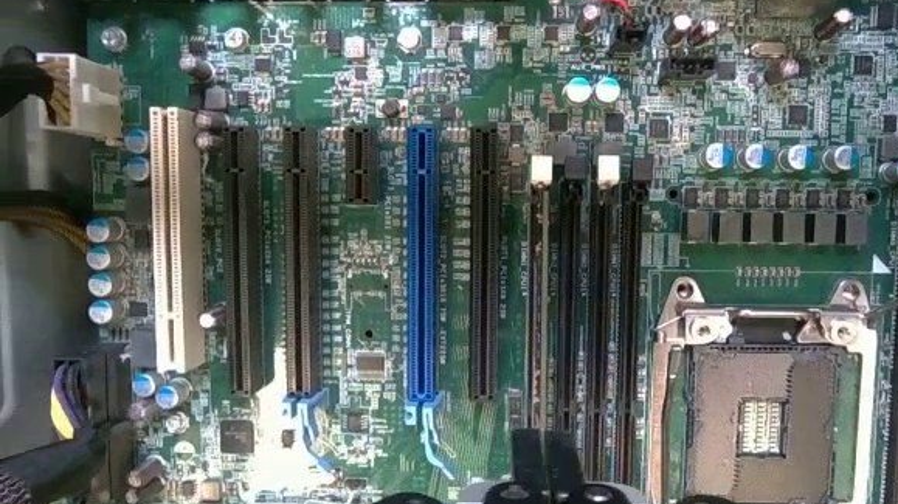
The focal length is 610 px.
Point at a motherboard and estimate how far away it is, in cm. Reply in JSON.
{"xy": [428, 230], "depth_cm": 19.9}
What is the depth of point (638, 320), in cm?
20.6
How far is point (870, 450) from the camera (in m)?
0.21
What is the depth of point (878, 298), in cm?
20.5
